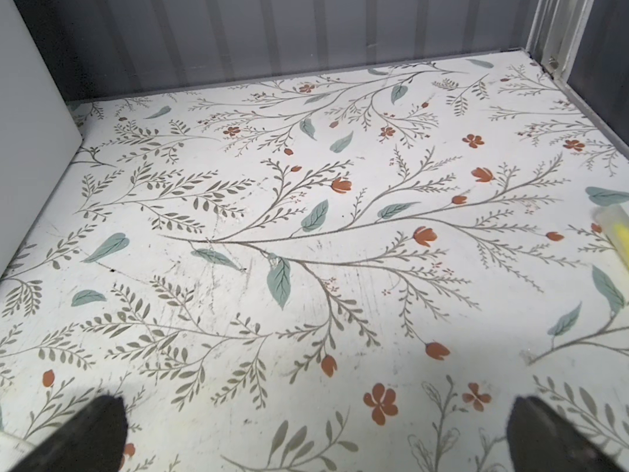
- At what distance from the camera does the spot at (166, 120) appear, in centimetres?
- 38.6 cm.
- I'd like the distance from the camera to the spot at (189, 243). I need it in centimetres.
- 28.0 cm.
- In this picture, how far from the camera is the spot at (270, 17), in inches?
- 16.2 in.
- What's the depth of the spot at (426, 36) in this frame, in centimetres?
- 43.3 cm.
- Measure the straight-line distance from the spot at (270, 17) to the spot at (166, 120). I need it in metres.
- 0.154 m.
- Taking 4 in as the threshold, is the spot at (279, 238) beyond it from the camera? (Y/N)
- Y.
